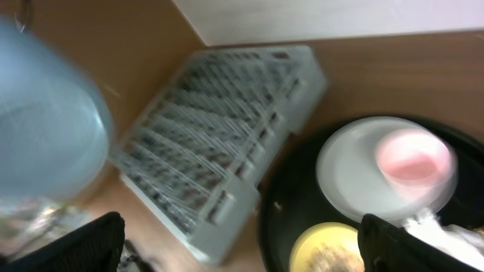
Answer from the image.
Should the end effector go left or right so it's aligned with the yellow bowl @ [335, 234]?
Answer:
right
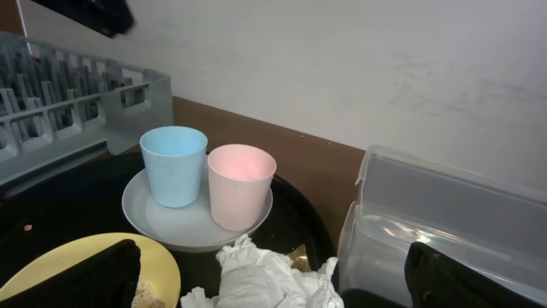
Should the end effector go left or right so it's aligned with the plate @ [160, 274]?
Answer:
left
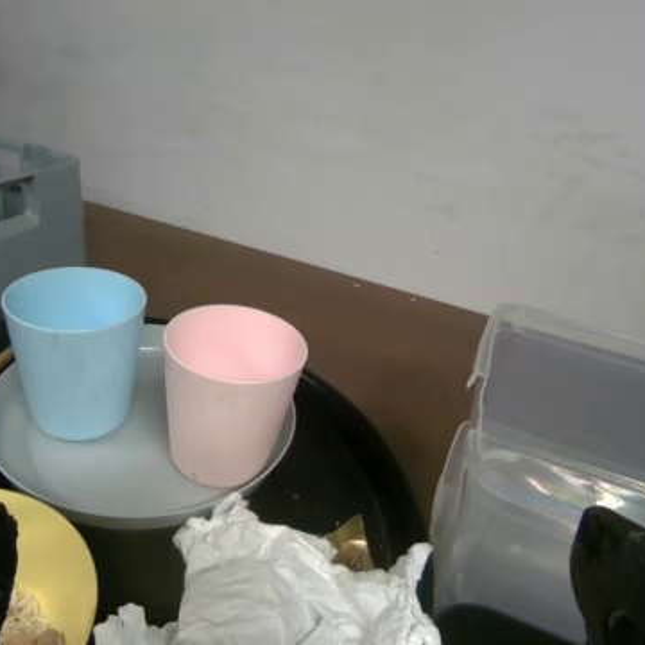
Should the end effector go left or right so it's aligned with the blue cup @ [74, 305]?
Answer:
left
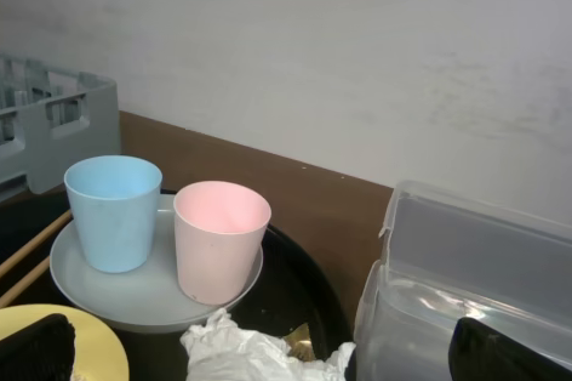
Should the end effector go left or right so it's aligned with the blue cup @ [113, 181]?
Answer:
left
